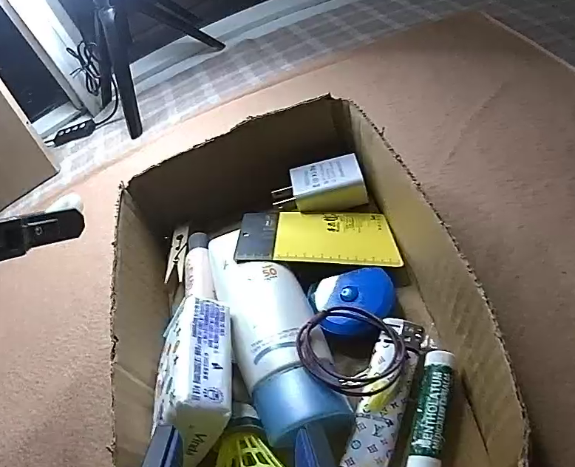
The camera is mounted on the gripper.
Prompt: Camera-wise, the yellow notepad @ <338, 238> or the tissue pack @ <199, 372>, which is closer? Reply in plain English.
Response: The tissue pack, it seems.

Prompt: I want to know how far the white charger @ <328, 183> is from the camera. Reply in plain English.
Response: Looks like 0.297 m.

Prompt: Let me check the distance from the white charger @ <328, 183> to the box @ <131, 327>. Reply in plain English.
Response: I'd say 0.153 m.

